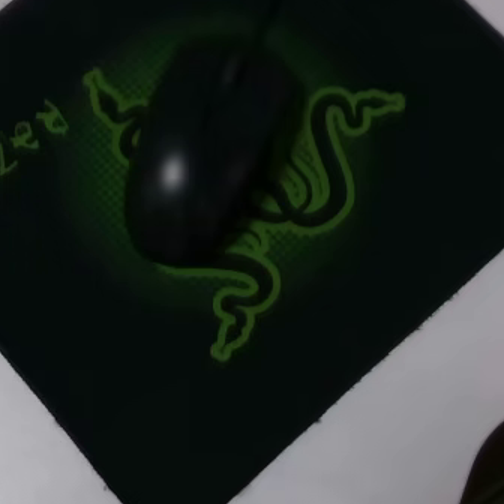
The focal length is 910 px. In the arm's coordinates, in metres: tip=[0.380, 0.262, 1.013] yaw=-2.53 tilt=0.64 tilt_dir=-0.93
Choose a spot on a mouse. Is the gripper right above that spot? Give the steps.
Mouse: pixel (227, 101)
Where the gripper would land: (218, 472)
Gap right in the image ≈ 0.006 m
Gap up in the image ≈ 0.160 m
Image right, in the arm's axes = (cos(yaw), sin(yaw)) = (cos(-2.53), sin(-2.53)) = (-0.819, -0.574)
Image up, in the arm's axes = (-sin(yaw), cos(yaw)) = (0.574, -0.819)
Move = gap right * image right + gap up * image up = 0.006 * (-0.819, -0.574) + 0.160 * (0.574, -0.819) = (0.087, -0.134) m
Goal = tip + move = (0.380, 0.262) + (0.087, -0.134) = (0.467, 0.128) m
Length of the move = sqrt(0.087^2 + (-0.134)^2) = 0.160 m
Lined up (within 0.02 m)? 0.160 >= 0.02, so no
